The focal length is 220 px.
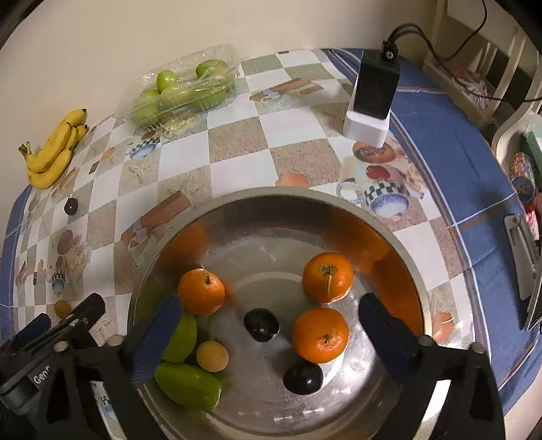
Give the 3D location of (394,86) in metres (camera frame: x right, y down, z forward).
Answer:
(0.115, -0.127, 0.151)

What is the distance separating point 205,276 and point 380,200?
0.170 metres

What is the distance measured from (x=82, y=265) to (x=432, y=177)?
44.2cm

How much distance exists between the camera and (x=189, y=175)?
22.8 centimetres

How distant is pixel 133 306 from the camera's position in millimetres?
143

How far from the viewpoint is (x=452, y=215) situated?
0.569ft

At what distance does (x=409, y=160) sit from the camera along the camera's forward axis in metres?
0.206

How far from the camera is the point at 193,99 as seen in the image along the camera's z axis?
0.243 metres

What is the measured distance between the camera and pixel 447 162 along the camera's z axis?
20.0 cm

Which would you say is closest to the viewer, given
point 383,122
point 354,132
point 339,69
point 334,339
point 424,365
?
point 424,365

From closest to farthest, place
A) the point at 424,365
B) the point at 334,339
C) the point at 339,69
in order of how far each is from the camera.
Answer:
1. the point at 424,365
2. the point at 334,339
3. the point at 339,69

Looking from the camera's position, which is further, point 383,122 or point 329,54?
point 329,54

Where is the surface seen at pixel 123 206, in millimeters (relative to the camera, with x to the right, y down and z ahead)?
(-182, -20, 225)

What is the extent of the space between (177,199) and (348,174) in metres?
0.179

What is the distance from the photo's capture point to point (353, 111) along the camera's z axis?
20.3cm

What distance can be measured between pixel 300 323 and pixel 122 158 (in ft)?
1.046

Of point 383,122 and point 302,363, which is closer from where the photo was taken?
point 302,363

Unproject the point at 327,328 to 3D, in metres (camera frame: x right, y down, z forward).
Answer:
(0.036, 0.069, 0.123)

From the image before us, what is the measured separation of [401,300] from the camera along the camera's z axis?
0.136 m

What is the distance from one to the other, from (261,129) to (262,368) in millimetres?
247

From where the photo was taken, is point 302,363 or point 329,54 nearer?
point 302,363

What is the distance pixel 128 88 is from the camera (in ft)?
0.856

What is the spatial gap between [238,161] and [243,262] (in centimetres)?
10.9
